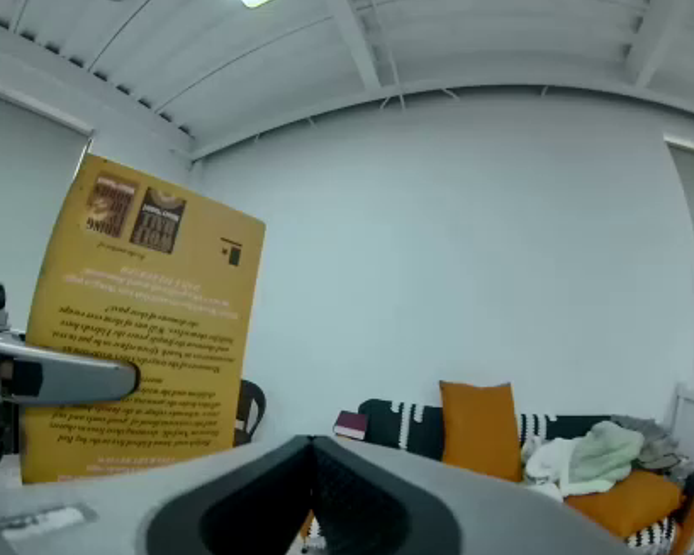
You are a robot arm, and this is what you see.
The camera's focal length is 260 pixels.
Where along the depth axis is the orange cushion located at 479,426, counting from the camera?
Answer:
101 cm
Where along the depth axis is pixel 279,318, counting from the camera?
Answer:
170 cm
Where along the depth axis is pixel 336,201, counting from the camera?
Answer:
175 cm
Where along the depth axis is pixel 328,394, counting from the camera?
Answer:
148 cm
